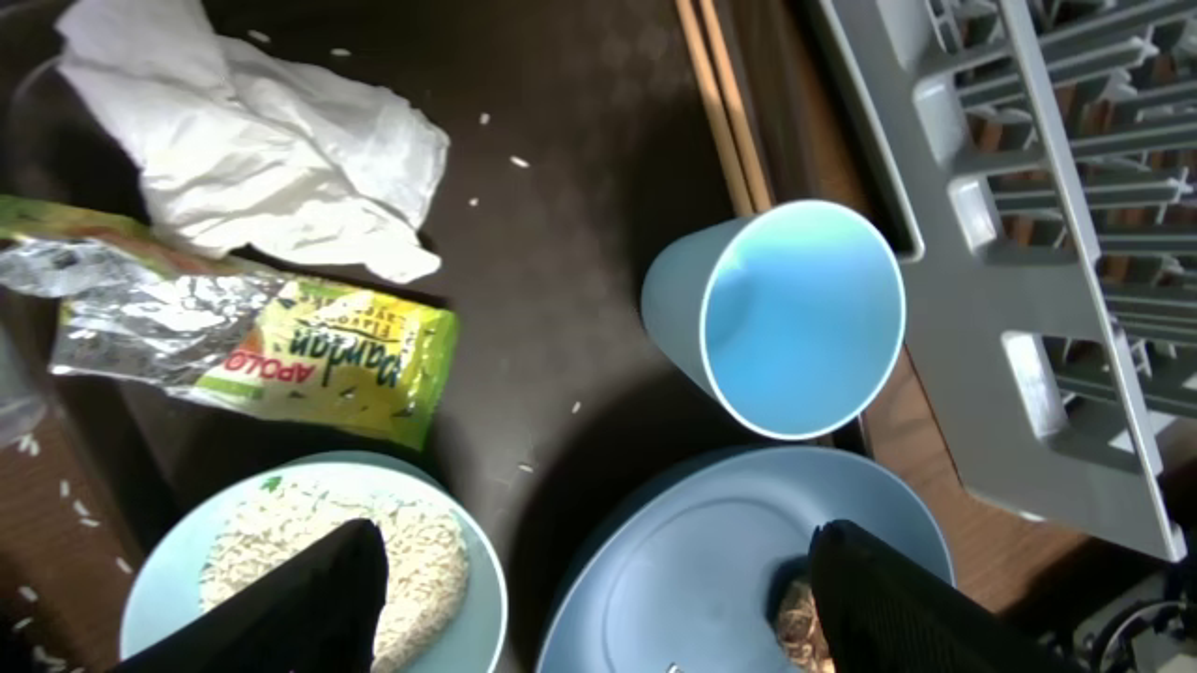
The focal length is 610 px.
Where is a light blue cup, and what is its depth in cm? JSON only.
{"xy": [795, 320], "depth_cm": 24.5}
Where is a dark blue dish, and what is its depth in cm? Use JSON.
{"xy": [750, 559], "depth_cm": 30.0}
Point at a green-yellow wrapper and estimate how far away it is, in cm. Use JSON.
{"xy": [262, 346], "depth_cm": 21.5}
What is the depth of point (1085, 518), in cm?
27.1
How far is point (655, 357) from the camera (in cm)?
27.2
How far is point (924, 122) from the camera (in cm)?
22.8
